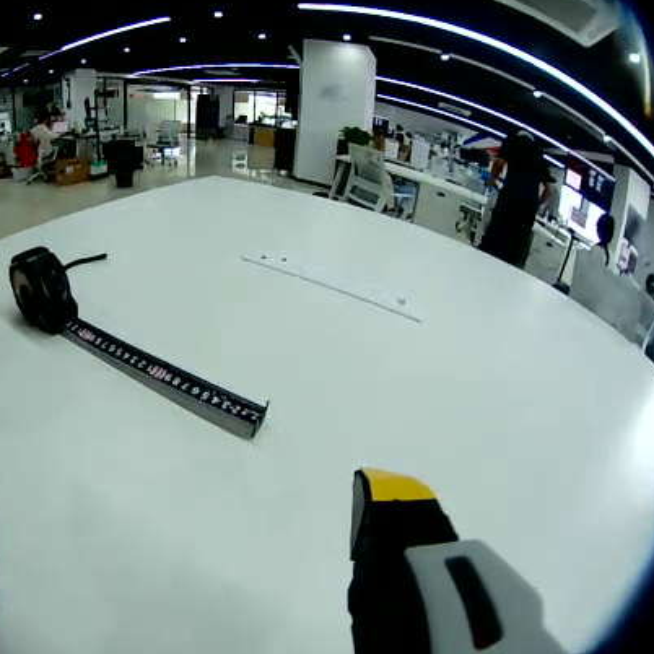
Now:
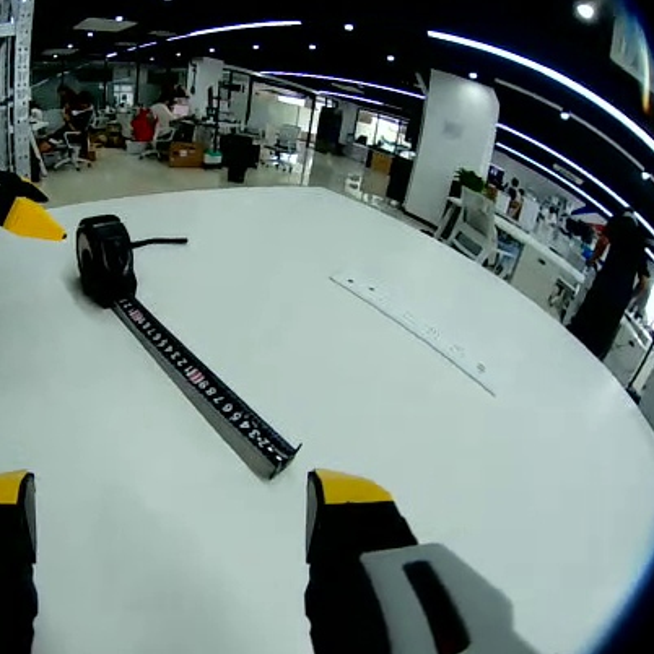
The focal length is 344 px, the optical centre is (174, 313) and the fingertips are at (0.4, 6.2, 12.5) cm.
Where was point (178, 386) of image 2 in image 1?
[146, 386]
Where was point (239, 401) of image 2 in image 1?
[203, 381]
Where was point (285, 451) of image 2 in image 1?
[257, 410]
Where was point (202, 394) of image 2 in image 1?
[170, 386]
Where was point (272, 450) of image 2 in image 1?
[246, 413]
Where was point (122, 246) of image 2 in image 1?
[58, 273]
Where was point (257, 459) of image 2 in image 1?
[236, 424]
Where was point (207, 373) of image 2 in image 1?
[167, 366]
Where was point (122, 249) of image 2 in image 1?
[58, 276]
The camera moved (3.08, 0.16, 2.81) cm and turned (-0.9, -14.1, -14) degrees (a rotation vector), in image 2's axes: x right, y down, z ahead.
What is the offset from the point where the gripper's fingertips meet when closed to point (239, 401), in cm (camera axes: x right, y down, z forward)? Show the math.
Match in image 1: (203, 381)
Lens distortion: too large to triangulate
Depth by eye ≈ 24.7 cm
Right of the camera ≈ 4.9 cm
Down from the camera ≈ 6.5 cm
Offset = (right, down, depth) − fingertips = (4.9, 6.5, 24.7) − (0.4, 6.2, 12.5) = (4.5, 0.3, 12.2) cm
If I closed now, would that point be between the fingertips? no
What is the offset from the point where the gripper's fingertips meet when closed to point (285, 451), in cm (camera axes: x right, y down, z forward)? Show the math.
Match in image 1: (257, 410)
Lens distortion: too large to triangulate
Depth by eye ≈ 20.9 cm
Right of the camera ≈ 7.4 cm
Down from the camera ≈ 9.3 cm
Offset = (right, down, depth) − fingertips = (7.4, 9.3, 20.9) − (0.4, 6.2, 12.5) = (7.0, 3.1, 8.4) cm
If I closed now, would that point be between the fingertips? no
